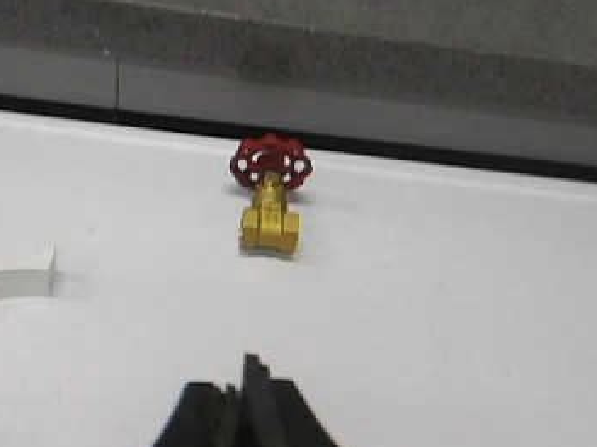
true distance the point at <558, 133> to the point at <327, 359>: 26.6 cm.
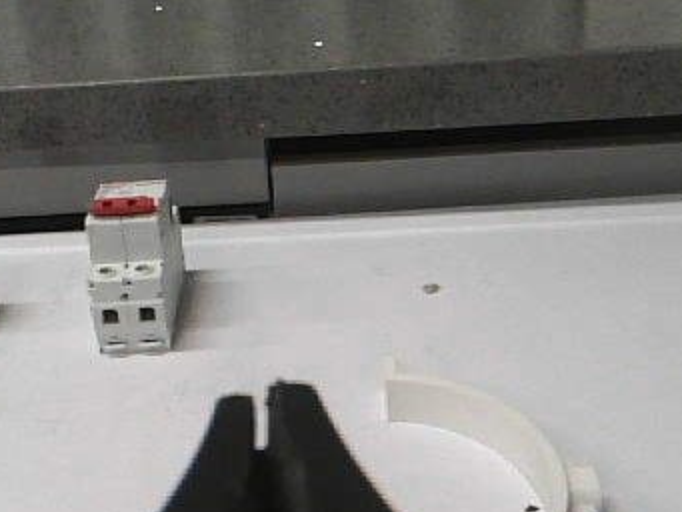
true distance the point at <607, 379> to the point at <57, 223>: 33.0 cm.
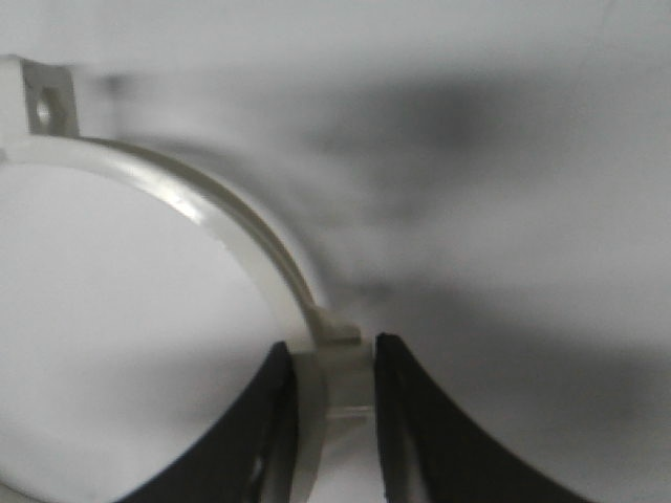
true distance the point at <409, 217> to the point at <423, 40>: 4.7 cm.
